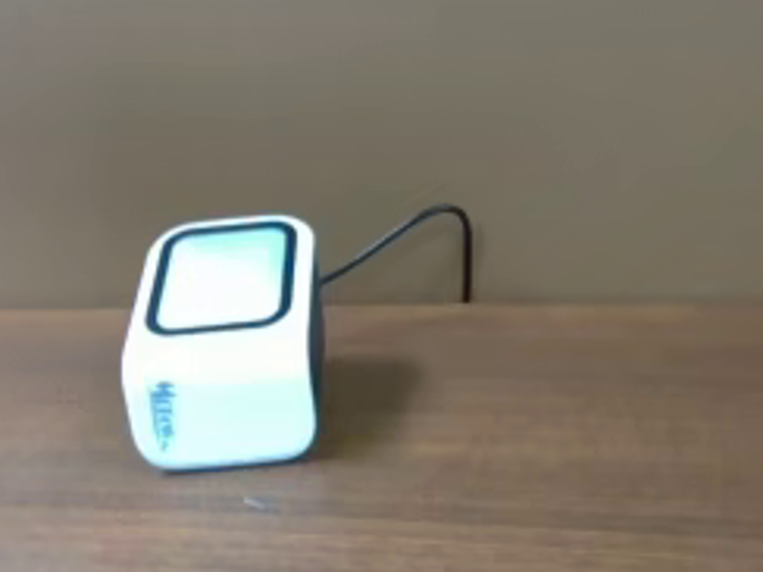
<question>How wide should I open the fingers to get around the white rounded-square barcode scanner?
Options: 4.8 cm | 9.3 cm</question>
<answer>9.3 cm</answer>
